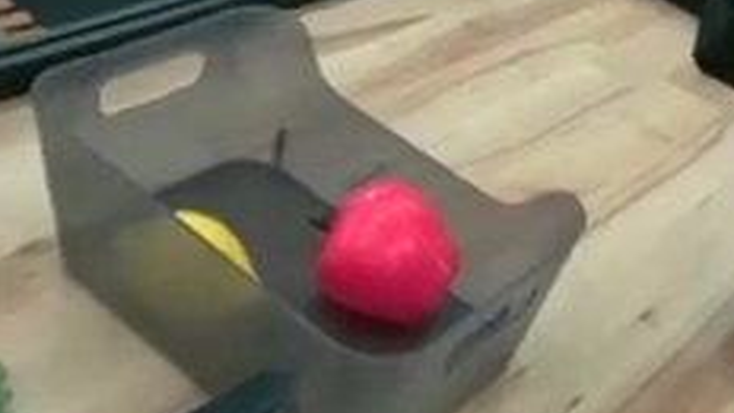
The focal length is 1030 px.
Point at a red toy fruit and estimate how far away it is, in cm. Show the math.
Position in the image: (392, 252)
Opposite edges: (371, 315), (415, 185)
Size in pixels = √((415 − 371)² + (315 − 185)²) = 137 px
Physical size ≈ 5.8 cm
Depth = focal length × physical size / size in pixels = 1030 × 5.8 / 137 = 43.6 cm
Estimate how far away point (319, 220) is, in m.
0.498
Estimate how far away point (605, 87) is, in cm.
67.0
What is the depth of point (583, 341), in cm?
48.0
